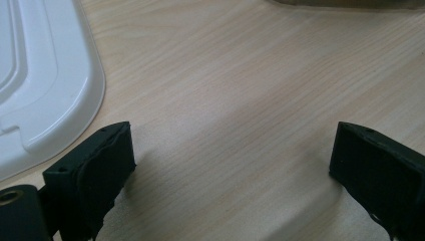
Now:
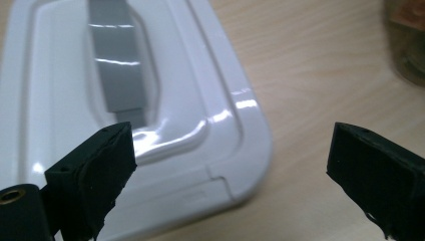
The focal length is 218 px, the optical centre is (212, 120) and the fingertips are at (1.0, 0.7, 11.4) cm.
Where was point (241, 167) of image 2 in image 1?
[44, 111]
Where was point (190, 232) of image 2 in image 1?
out of view
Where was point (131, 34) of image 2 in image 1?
out of view
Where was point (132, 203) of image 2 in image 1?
out of view
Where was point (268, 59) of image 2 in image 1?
[119, 2]
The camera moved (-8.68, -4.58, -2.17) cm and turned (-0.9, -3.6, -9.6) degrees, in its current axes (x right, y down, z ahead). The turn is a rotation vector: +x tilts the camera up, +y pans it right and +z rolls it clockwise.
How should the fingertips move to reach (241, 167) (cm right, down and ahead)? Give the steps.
In image 1: (44, 111)
Lens distortion: small
Without the rotation = (44, 111) rotated by (0.9, 3.6, 9.6) degrees = (68, 82)
Disparity in x = 68 − 241 = -173 px
Pixels from centre = 68 − 212 = -144 px
Depth = (focal length × move right − pixels from centre × move ahead) ÷ disparity = (218 × (-8.68) − (-144) × (-2.17)) ÷ (-173) = (-1892.24 − 312.48) ÷ (-173) = -2204.72 ÷ (-173) = 12.7 cm
Right of the camera = (x − centre x) × depth ÷ focal length = (241 − 212) × 12.7 ÷ 218 = 1.7 cm
Down from the camera = (y − centre y) × depth ÷ focal length = (167 − 120) × 12.7 ÷ 218 = 2.7 cm
From the fingertips = (right, down, depth) − fingertips = (1.7, 2.7, 12.7) − (1.0, 0.7, 11.4) = (0.7, 2.0, 1.3) cm
Would the fingertips close on that exact spot? no
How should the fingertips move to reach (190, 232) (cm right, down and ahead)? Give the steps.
In image 1: out of view, so can't triangulate
Depth by eye ≈ 12.4 cm
Right of the camera = (x − centre x) × depth ÷ focal length = (190 − 212) × 12.4 ÷ 218 = -1.3 cm
Down from the camera = (y − centre y) × depth ÷ focal length = (232 − 120) × 12.4 ÷ 218 = 6.4 cm
From the fingertips = (right, down, depth) − fingertips = (-1.3, 6.4, 12.4) − (1.0, 0.7, 11.4) = (-2.3, 5.7, 1.0) cm
Would the fingertips close on that exact spot? no
